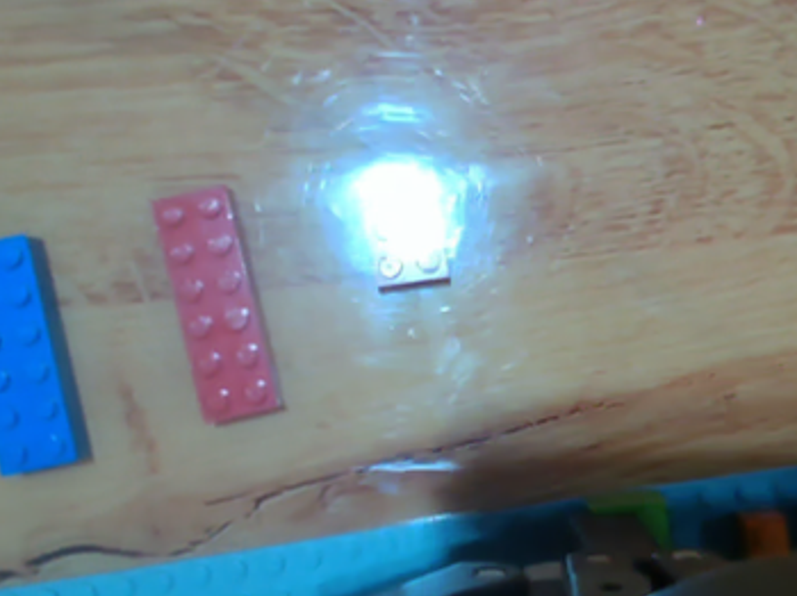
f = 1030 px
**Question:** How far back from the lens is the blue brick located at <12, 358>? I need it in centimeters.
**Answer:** Roughly 21.4 centimeters

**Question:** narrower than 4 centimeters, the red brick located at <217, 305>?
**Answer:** Yes

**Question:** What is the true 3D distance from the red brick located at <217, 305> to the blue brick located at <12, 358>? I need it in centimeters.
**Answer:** Roughly 4.3 centimeters

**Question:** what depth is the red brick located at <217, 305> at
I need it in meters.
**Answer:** Roughly 0.217 meters

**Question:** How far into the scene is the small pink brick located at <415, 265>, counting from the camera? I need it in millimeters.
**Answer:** Roughly 222 millimeters

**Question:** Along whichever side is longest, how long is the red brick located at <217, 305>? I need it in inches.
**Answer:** Roughly 1.9 inches

